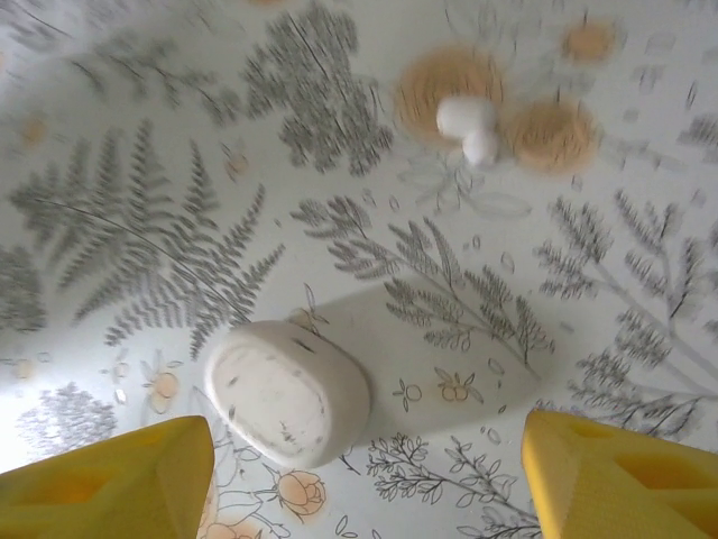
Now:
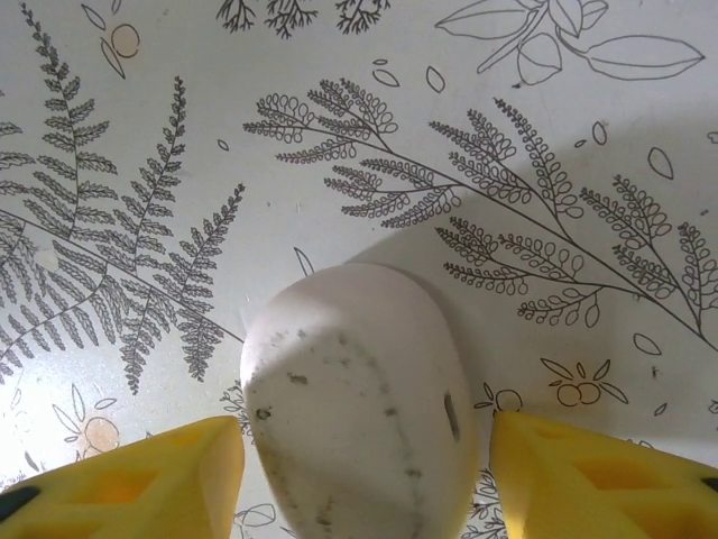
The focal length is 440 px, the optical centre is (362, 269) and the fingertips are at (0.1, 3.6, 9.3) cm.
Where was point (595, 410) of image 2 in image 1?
[463, 405]
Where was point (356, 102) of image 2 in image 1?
[351, 209]
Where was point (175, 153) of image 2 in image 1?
[251, 223]
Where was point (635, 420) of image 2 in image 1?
[487, 415]
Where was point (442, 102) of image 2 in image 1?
[396, 216]
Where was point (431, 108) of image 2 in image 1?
[390, 218]
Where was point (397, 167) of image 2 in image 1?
[368, 246]
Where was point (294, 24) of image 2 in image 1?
[327, 167]
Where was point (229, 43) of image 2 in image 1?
[292, 172]
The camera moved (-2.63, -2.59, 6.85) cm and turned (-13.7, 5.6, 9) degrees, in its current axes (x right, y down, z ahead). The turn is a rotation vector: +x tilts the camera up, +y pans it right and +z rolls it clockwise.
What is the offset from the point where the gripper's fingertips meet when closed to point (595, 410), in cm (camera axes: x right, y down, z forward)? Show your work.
Match in image 1: (463, 405)
Lens distortion: small
Corrected for the turn = (463, 405) rotated by (13.7, -5.6, -9) degrees = (426, 282)
Disparity in x = 426 - 595 = -169 px
Pixels from centre = 426 - 362 = 64 px
Depth = (focal length × move right - pixels from centre × move ahead) / disparity = (440 × (-2.63) - 64 × 6.85) / (-169) = (-1157.2 - 438.4) / (-169) = -1595.6 / (-169) = 9.4 cm
Right of the camera = (x - centre x) × depth / focal length = (595 - 362) × 9.4 / 440 = 5.0 cm
Down from the camera = (y - centre y) × depth / focal length = (410 - 269) × 9.4 / 440 = 3.0 cm
Offset = (right, down, depth) - fingertips = (5.0, 3.0, 9.4) - (0.1, 3.6, 9.3) = (4.9, -0.6, 0.1) cm
Would closing now pinch that exact spot? maybe
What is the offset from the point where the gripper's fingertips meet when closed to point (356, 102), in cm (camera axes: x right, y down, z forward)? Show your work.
Match in image 1: (351, 209)
Lens distortion: small
Corrected for the turn = (351, 209) rotated by (13.7, -5.6, -9) degrees = (287, 102)
Disparity in x = 287 - 356 = -69 px
Pixels from centre = 287 - 362 = -75 px
Depth = (focal length × move right - pixels from centre × move ahead) / disparity = (440 × (-2.63) - (-75) × 6.85) / (-69) = (-1157.2 - (-513.75)) / (-69) = -643.45 / (-69) = 9.3 cm
Right of the camera = (x - centre x) × depth / focal length = (356 - 362) × 9.3 / 440 = -0.1 cm
Down from the camera = (y - centre y) × depth / focal length = (102 - 269) × 9.3 / 440 = -3.5 cm
Offset = (right, down, depth) - fingertips = (-0.1, -3.5, 9.3) - (0.1, 3.6, 9.3) = (-0.2, -7.1, 0.0) cm
Would closing now pinch that exact spot? no
